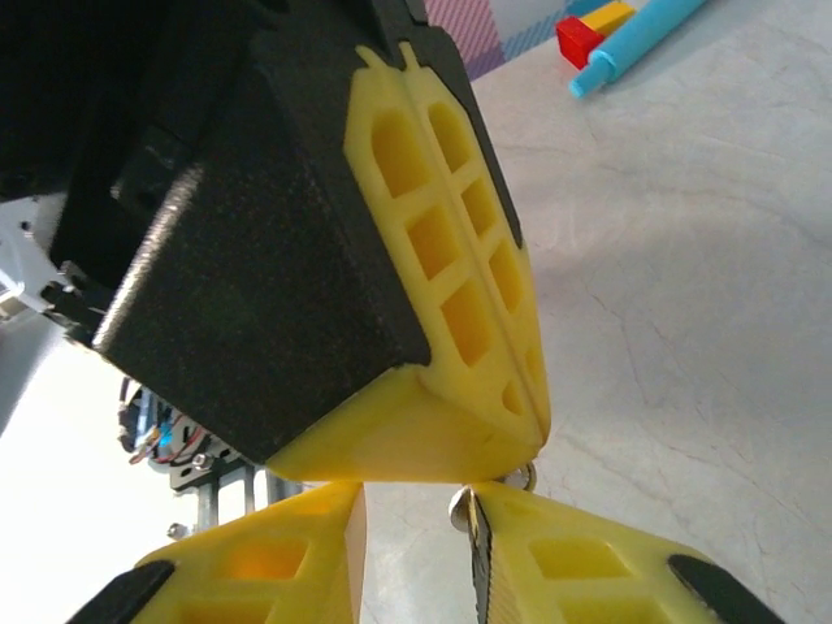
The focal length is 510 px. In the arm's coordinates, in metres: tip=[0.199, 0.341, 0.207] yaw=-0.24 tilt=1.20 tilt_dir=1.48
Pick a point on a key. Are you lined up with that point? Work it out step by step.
Key: pixel (527, 479)
Spot straight below the gripper: (418, 506)
Offset right in the picture ≈ 0.020 m
Offset up in the picture ≈ 0.003 m
Picture right, in the arm's axes = (cos(yaw), sin(yaw)) = (cos(-0.24), sin(-0.24)) = (0.971, -0.238)
Picture up, in the arm's axes = (-sin(yaw), cos(yaw)) = (0.238, 0.971)
Move = offset right × picture right + offset up × picture up = 0.020 × (0.971, -0.238) + 0.003 × (0.238, 0.971) = (0.020, -0.002) m
Target = tip + move = (0.199, 0.341) + (0.020, -0.002) = (0.219, 0.339) m
Length of the move = √(0.020² + (-0.002)²) = 0.02010 m
Lined up (within 0.02 m)? 0.02010 ≥ 0.02, so no
